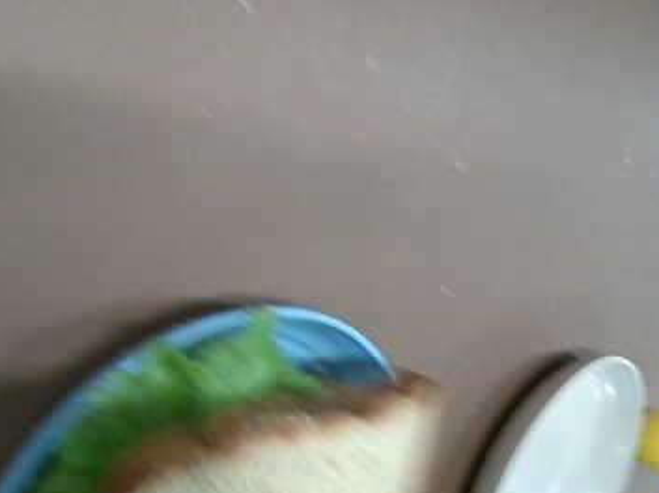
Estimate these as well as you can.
I want to know how far the spot at pixel (195, 88) is from the camera. Roughly is fine.
Roughly 10 inches

Can you tell how far the spot at pixel (564, 126) is from the camera? Roughly is fine.
Roughly 16 inches

Judging from the image, how far is the spot at pixel (195, 88) from the spot at pixel (260, 415)? Roughly is fine.
Roughly 4 inches

